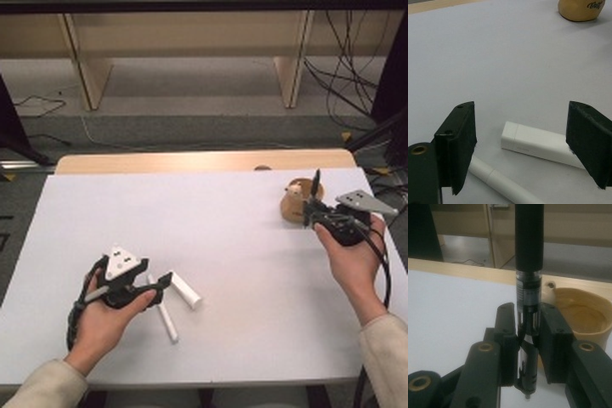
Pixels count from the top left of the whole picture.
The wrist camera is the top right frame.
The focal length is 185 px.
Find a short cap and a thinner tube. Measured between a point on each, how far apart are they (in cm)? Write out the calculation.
Short cap: pixel (508, 135), depth ≈ 16.0 cm
Thinner tube: pixel (505, 183), depth ≈ 14.3 cm
Difference in the image plane ≈ 3.4 cm
Depth difference = 16.0 - 14.3 = 1.7 cm
Distance = sqrt(difference in the image plane^2 + depth difference^2) = sqrt(3.4^2 + 1.7^2) = 3.8 cm
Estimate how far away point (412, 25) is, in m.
0.304
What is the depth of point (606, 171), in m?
0.073
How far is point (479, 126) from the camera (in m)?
0.188
